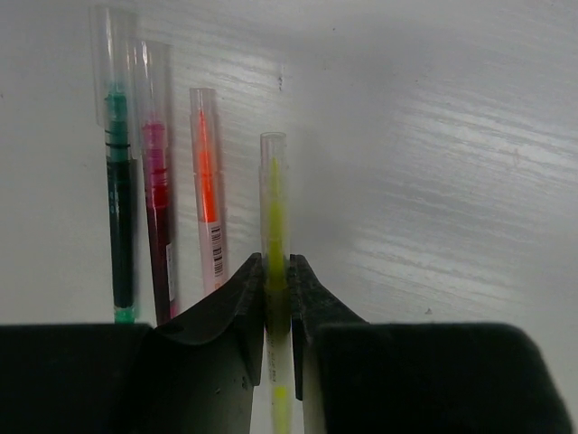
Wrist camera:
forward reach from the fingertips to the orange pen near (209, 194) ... 20 millimetres
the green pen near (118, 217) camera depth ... 151 millimetres
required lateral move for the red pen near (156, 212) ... Left
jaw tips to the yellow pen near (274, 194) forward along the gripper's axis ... 20 millimetres
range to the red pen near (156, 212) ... 151 millimetres
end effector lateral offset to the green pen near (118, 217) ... Left by 68 millimetres
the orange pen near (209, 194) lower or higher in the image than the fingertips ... Higher
